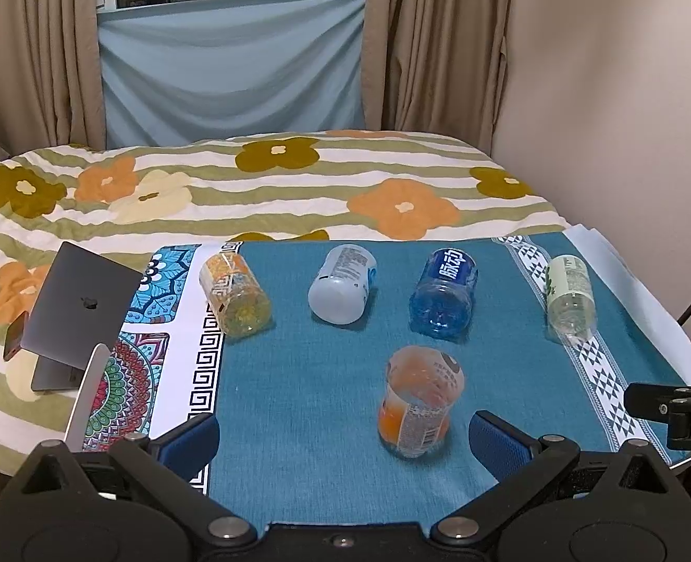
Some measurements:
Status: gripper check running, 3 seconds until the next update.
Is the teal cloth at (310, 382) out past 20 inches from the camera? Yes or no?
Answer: No
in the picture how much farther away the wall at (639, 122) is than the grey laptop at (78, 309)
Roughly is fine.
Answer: Around 7 inches
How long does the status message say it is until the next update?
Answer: The status message says 3 seconds.
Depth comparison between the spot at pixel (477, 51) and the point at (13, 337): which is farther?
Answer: The spot at pixel (477, 51)
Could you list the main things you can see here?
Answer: There are five plastic bottle-like containers on a teal cloth, a laptop, a flowered bed, curtains, a wall and black gripper jaws.
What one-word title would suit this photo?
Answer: Containers
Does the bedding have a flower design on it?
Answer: Yes, it does.
